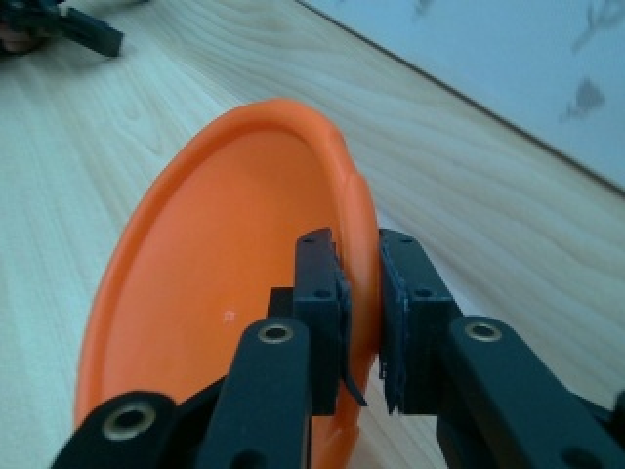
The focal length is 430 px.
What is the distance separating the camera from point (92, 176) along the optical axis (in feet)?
0.852

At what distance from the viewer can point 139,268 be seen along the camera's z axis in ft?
0.641

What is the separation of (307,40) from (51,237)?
0.671ft

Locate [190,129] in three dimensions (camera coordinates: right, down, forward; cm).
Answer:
(-7.6, -6.5, 26.5)

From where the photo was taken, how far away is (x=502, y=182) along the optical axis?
188 mm

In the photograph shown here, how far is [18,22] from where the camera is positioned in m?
0.317

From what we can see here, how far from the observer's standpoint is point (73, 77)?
0.344 m

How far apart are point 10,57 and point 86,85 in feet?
0.428

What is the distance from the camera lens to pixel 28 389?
18.3 cm

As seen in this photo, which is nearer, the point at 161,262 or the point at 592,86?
the point at 592,86

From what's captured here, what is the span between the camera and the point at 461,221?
0.182 metres

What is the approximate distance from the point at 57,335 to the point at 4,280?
0.190 ft

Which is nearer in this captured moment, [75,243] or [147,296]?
[147,296]

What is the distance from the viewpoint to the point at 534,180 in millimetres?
185

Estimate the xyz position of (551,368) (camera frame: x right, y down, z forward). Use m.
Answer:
(0.081, 0.045, 0.141)

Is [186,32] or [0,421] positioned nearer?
[0,421]

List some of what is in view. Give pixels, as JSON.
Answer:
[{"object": "plate", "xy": [219, 264]}]
